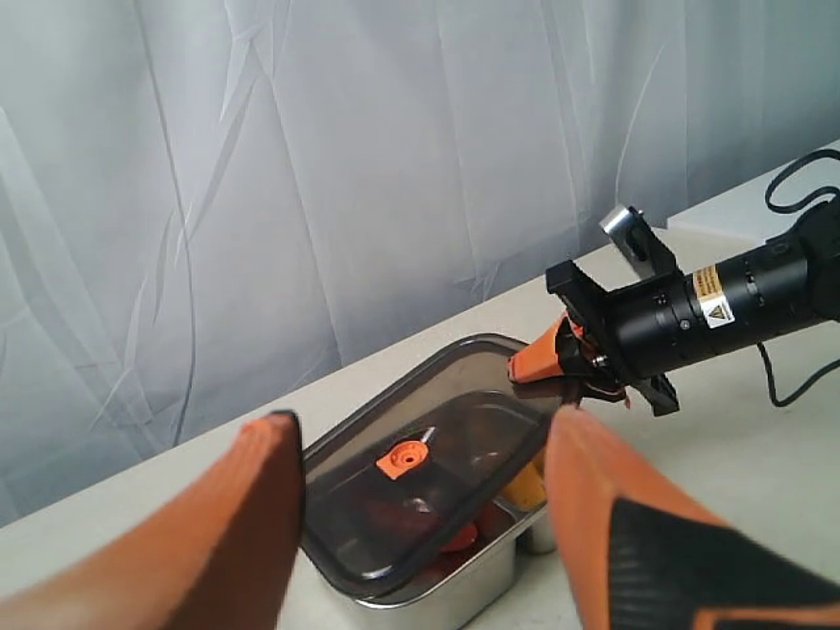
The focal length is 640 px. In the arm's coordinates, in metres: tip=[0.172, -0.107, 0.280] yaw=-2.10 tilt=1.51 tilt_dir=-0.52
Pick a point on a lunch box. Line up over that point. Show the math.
Lunch box: at (452, 599)
Going straight down, the gripper lands: below the image
Gap right in the image ≈ -0.009 m
Gap up in the image ≈ 0.199 m
Image right, in the arm's axes = (cos(yaw), sin(yaw)) = (cos(-2.10), sin(-2.10)) = (-0.505, -0.863)
Image up, in the arm's axes = (-sin(yaw), cos(yaw)) = (0.863, -0.505)
Move = gap right × image right + gap up × image up = -0.009 × (-0.505, -0.863) + 0.199 × (0.863, -0.505) = (0.176, -0.093) m
Goal = tip + move = (0.172, -0.107) + (0.176, -0.093) = (0.348, -0.200) m
Length of the move = √(0.176² + (-0.093)²) = 0.199 m
Already lined up (within 0.02 m)? 0.199 ≥ 0.02, so no
